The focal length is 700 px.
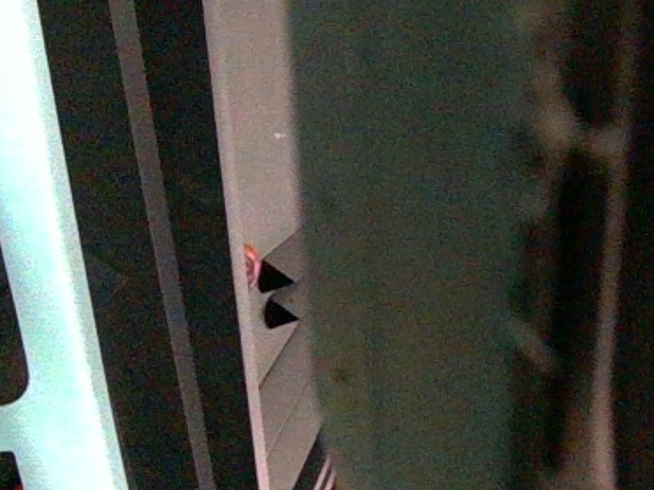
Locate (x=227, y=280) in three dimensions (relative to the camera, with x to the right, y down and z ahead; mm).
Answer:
(-86, 32, 628)

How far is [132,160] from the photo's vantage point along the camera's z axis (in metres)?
0.46

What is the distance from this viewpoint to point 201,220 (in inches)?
23.51

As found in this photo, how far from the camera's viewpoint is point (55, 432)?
22.2cm

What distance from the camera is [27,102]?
19.1cm

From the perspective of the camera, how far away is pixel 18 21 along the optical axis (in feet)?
0.61

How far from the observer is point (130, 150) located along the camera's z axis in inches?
17.89

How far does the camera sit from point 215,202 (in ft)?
1.93

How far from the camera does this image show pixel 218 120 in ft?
1.81

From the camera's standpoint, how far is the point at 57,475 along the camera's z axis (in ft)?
0.75
